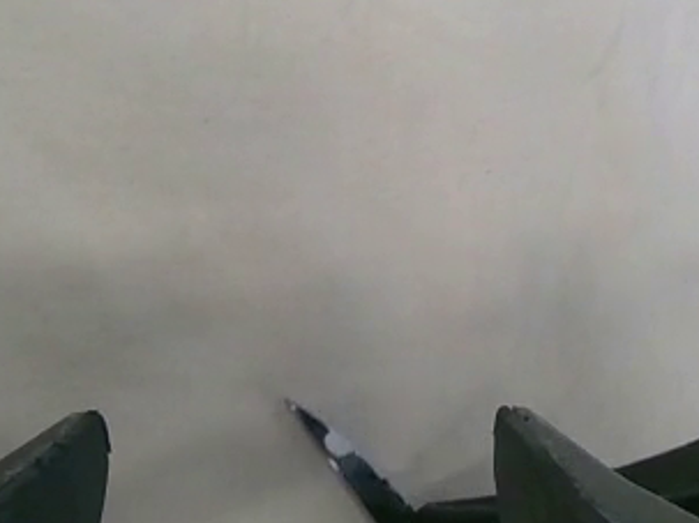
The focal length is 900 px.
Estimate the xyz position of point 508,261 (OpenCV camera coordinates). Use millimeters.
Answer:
(47, 0, 267)

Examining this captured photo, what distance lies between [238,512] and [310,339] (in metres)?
0.045

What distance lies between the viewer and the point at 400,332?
24.0 centimetres

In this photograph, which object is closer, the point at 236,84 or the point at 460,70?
the point at 236,84

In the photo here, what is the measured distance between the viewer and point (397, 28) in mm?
245

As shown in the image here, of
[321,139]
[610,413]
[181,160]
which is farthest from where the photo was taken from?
[610,413]

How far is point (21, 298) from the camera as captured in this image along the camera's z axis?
0.594ft

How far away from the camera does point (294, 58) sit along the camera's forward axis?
8.81 inches

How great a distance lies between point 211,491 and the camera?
0.204m

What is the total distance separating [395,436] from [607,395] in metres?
0.091

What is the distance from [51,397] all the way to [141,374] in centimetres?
2.0

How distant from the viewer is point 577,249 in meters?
0.287

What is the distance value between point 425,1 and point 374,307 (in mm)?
88

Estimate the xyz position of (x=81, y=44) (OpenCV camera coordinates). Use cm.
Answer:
(-5.7, -4.6, 19.1)

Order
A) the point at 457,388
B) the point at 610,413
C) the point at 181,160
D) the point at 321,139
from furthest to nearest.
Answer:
the point at 610,413 > the point at 457,388 > the point at 321,139 > the point at 181,160

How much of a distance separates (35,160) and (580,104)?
17.8 centimetres

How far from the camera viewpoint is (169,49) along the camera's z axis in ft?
0.667

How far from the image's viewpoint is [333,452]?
0.224 metres

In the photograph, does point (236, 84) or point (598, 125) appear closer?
point (236, 84)

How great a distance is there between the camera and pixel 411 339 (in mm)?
242

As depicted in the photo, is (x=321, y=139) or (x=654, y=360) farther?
(x=654, y=360)

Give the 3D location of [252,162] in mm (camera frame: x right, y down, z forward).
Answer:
(-23, -24, 215)

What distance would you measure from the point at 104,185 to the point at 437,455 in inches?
4.57
